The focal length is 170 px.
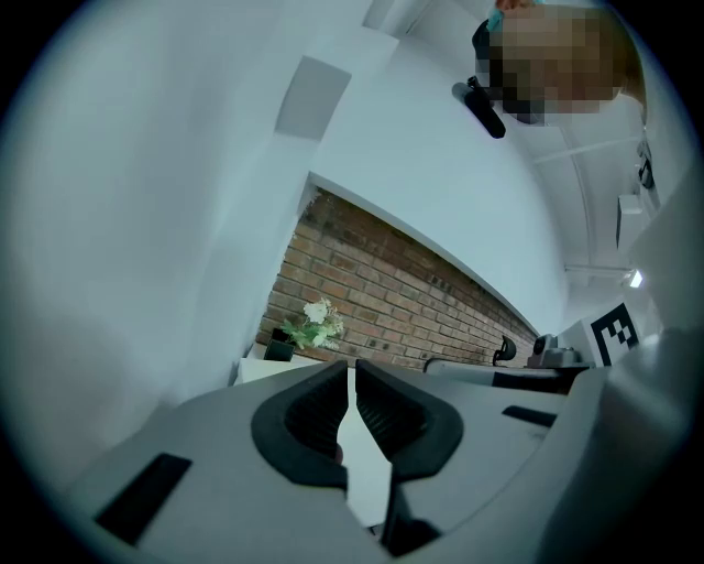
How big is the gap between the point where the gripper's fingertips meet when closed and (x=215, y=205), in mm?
455

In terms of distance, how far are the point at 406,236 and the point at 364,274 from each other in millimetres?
298

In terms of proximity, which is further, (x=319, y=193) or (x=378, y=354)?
(x=378, y=354)

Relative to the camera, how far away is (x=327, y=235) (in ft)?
2.246

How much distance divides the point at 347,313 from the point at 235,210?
0.577 meters

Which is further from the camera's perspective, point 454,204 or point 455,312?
point 455,312

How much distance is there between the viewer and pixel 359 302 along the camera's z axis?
75.9cm

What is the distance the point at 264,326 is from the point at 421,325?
0.808m

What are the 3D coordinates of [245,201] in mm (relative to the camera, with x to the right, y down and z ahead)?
(-296, -228, 396)

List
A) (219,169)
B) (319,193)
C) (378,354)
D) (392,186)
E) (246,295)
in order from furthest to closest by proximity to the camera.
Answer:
(378,354) > (319,193) > (392,186) > (246,295) > (219,169)

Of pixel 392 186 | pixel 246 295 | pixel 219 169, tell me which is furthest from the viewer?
pixel 392 186

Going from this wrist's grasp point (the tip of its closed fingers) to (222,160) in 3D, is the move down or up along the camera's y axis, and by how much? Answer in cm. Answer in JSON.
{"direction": "up", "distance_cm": 31.8}

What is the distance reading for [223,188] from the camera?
31.4cm

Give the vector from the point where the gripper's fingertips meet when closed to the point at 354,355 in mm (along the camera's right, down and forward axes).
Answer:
(9, 307, 671)

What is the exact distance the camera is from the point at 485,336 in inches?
45.52

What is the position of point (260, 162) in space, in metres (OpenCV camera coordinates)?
(-0.266, -0.351, 0.391)

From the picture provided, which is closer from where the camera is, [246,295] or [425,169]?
[246,295]

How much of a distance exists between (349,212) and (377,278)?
32.8 cm

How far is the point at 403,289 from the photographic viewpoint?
0.827 meters

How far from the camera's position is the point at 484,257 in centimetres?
74.0

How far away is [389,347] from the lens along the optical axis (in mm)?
840

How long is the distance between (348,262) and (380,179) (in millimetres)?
359

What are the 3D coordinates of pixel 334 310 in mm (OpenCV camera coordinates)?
(-71, 123, 721)

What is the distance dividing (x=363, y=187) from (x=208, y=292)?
1.927ft

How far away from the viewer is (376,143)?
480 mm

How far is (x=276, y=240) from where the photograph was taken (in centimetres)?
50.3

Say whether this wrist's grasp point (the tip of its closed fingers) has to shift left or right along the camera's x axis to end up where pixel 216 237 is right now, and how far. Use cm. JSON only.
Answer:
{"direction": "left", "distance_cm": 37.3}
